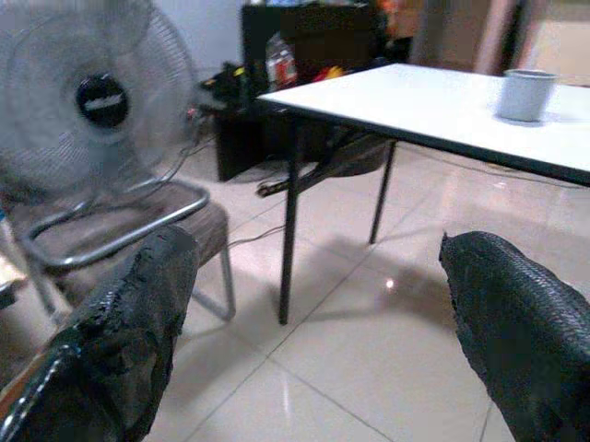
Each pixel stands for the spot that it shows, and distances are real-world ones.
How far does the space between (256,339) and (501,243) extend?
100.8 cm

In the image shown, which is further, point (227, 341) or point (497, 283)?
point (227, 341)

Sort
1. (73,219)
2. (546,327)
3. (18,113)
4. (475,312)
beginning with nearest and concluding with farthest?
(546,327)
(475,312)
(18,113)
(73,219)

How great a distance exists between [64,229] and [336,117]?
2.076 feet

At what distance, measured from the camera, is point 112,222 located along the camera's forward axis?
0.825 meters

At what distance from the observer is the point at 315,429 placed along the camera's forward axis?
83.2 centimetres

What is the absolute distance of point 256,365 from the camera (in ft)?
3.148

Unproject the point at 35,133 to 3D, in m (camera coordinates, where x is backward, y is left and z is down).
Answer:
(-0.648, 0.451, -0.146)

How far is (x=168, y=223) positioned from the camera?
83.1 centimetres

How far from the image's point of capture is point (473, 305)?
84 millimetres

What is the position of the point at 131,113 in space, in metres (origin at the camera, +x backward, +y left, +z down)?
(-0.717, 0.314, -0.201)

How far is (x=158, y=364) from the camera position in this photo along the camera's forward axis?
7.2cm

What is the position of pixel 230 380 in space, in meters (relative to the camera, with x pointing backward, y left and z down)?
(-0.924, 0.159, 0.407)

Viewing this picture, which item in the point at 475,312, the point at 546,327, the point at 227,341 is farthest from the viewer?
the point at 227,341

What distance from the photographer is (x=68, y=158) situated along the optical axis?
27.31 inches

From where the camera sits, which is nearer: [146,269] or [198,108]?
[146,269]

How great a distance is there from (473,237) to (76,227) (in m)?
0.888

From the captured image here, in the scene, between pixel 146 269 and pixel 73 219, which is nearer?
pixel 146 269

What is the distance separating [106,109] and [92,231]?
10.82 inches

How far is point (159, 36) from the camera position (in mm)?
722

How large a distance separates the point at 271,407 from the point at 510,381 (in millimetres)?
905

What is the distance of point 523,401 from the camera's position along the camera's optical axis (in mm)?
68

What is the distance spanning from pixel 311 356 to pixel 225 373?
0.224m
